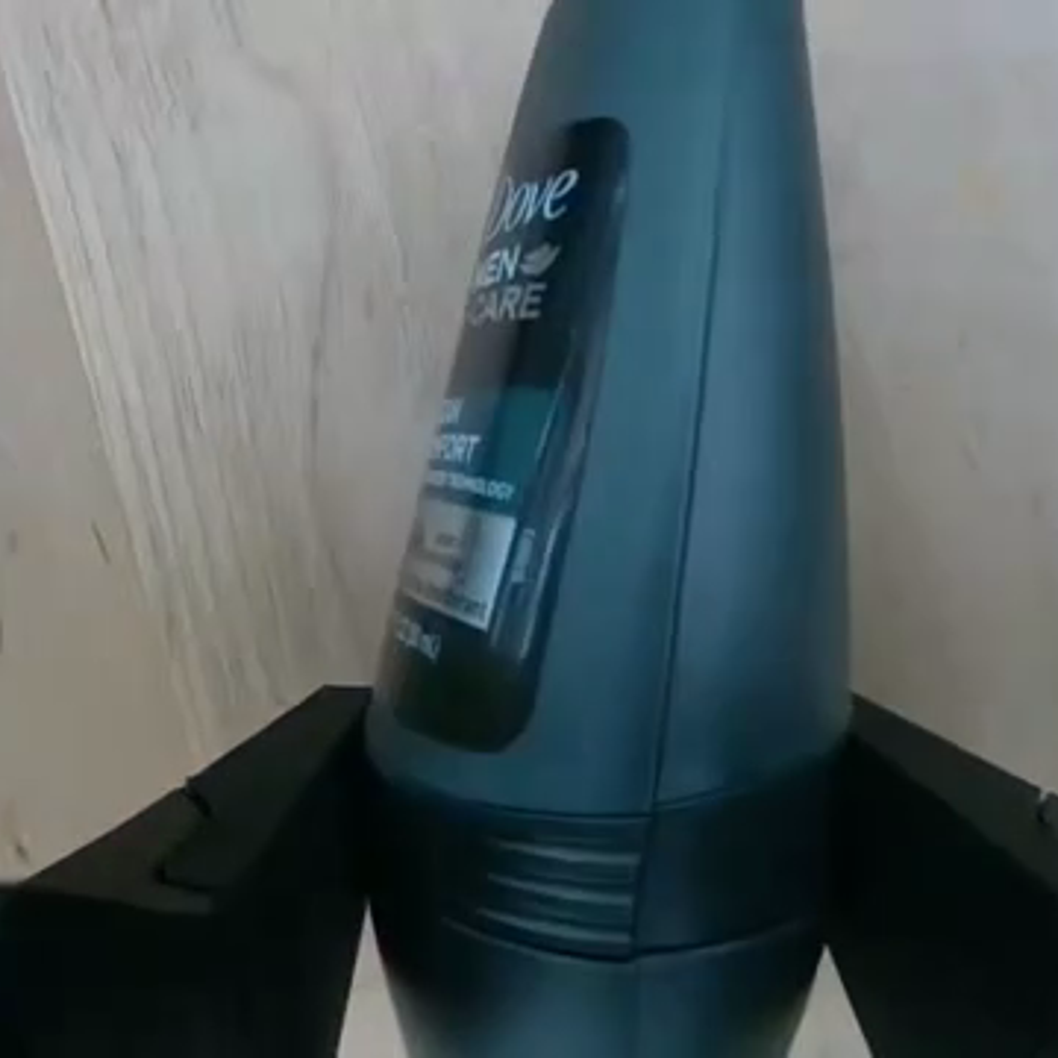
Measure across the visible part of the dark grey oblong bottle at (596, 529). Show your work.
Physical size ≈ 3.6 cm
Endpoints: (415, 529), (844, 529)
Size in pixels = 844 - 415 = 429 px
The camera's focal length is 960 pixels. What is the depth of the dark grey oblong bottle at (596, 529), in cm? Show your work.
Distance from the camera = focal length × physical size / size in pixels = 960 × 3.6 / 429 = 8.1 cm
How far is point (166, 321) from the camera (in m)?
0.110
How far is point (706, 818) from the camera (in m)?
0.074
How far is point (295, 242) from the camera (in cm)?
10.6
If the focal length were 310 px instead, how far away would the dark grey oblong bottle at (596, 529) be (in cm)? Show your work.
Distance from the camera = focal length × physical size / size in pixels = 310 × 3.6 / 429 = 2.6 cm
